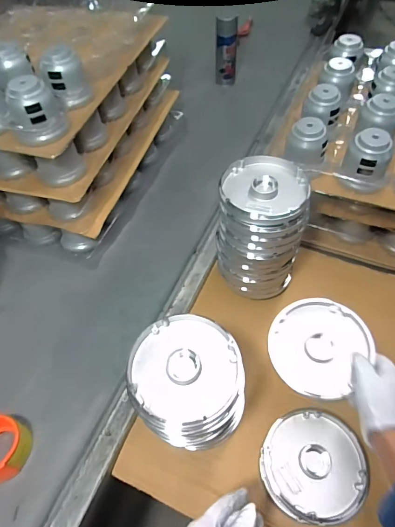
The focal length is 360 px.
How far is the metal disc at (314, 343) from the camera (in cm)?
52.2
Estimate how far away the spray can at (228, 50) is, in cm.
109.8
